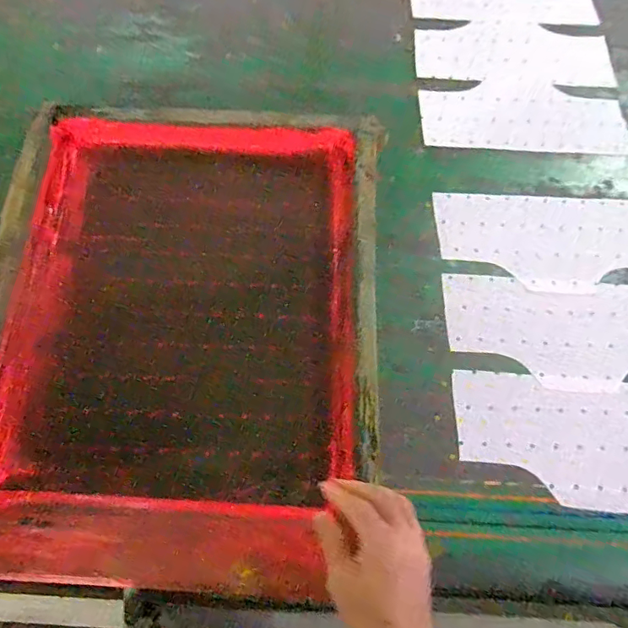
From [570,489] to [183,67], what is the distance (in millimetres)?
889

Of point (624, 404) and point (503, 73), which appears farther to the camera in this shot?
point (503, 73)

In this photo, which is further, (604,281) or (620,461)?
(604,281)

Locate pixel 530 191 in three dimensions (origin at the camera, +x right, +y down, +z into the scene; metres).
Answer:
(0.323, -0.182, 0.843)

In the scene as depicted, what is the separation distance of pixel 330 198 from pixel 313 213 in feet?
0.108

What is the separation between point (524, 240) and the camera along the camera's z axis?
2.588 feet

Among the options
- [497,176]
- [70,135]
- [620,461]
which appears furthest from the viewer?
[497,176]

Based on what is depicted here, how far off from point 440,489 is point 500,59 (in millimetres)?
784

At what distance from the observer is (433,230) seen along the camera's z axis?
78.0 centimetres

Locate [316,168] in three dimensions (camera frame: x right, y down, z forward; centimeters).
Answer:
(-0.4, -21.7, 77.4)

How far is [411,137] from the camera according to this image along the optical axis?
2.827 ft

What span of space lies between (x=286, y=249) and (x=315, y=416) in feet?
0.865

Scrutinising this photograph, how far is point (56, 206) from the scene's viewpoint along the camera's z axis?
683mm

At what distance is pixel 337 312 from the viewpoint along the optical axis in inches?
26.17

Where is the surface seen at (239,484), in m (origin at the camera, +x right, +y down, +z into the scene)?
(-0.092, 0.209, 0.554)

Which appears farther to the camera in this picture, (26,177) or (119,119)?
(119,119)

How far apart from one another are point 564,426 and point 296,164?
1.728 feet

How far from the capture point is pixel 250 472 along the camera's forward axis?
22.24 inches

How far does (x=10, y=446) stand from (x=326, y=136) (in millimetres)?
645

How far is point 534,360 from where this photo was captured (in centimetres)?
70.0

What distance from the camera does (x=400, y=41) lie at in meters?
0.985

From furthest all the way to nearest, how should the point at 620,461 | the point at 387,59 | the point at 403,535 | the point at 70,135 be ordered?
the point at 387,59, the point at 70,135, the point at 620,461, the point at 403,535

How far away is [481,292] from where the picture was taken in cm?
73.6
